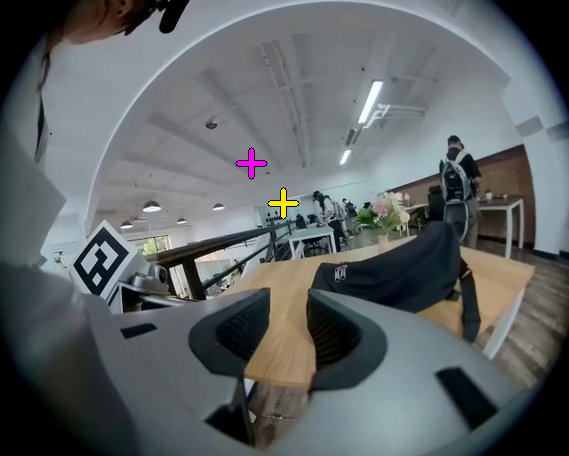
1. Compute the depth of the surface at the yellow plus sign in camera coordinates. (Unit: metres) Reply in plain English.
6.13 m, roughly.
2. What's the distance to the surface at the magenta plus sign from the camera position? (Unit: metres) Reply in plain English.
Its depth is about 5.02 m.
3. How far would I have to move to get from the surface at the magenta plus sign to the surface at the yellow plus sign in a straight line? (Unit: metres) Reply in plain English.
Best guess: 2.24 m.
